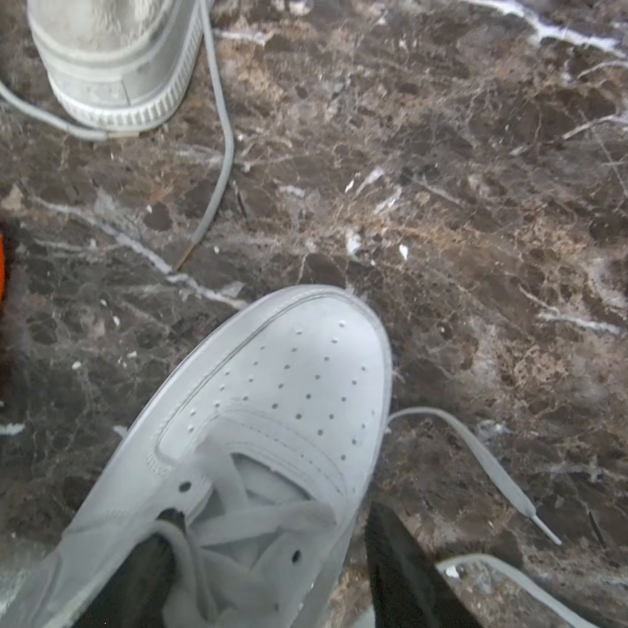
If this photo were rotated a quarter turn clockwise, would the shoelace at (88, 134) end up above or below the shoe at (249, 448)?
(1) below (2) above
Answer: (2)
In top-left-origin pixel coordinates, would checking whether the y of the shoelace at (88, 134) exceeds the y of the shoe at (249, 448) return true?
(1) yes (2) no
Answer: (2)
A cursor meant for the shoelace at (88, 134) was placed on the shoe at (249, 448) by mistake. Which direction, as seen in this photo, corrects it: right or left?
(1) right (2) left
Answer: (2)
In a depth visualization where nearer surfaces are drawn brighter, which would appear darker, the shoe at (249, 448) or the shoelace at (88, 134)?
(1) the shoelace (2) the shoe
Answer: (1)
